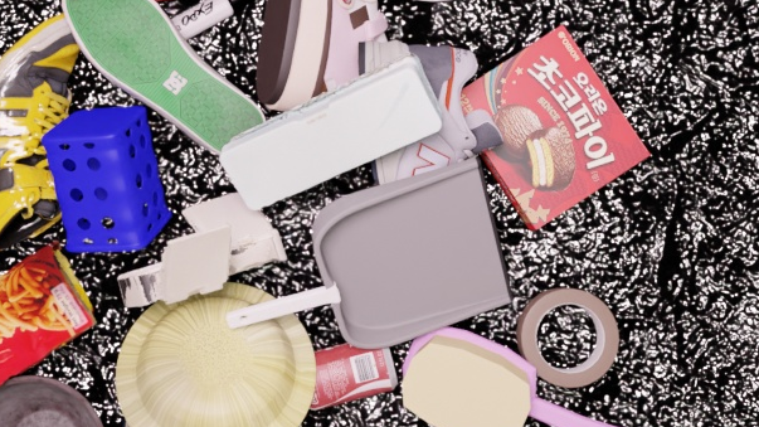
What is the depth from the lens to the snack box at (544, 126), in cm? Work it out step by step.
Edges: (500, 63), (588, 196)
Actual size across the line of sight ~ 15.7 cm
Size in pixels = sqrt((588 - 500)**2 + (196 - 63)**2) = 159 px
Focal length ~ 1150 px
Depth = focal length * actual size / size in pixels = 1150 * 15.7 / 159 = 113.6 cm
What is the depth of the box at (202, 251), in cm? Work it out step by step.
Edges: (120, 287), (270, 221)
Actual size across the line of sight ~ 14.8 cm
Size in pixels = sqrt((270 - 120)**2 + (287 - 221)**2) = 164 px
Depth = focal length * actual size / size in pixels = 1150 * 14.8 / 164 = 103.8 cm
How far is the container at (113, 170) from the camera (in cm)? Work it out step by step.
Edges: (90, 109), (123, 252)
Actual size across the line of sight ~ 13.8 cm
Size in pixels = sqrt((123 - 90)**2 + (252 - 109)**2) = 147 px
Depth = focal length * actual size / size in pixels = 1150 * 13.8 / 147 = 108.0 cm
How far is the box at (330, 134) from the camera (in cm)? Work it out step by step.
Edges: (231, 183), (433, 90)
Actual size across the line of sight ~ 19.8 cm
Size in pixels = sqrt((433 - 231)**2 + (183 - 90)**2) = 222 px
Depth = focal length * actual size / size in pixels = 1150 * 19.8 / 222 = 102.6 cm
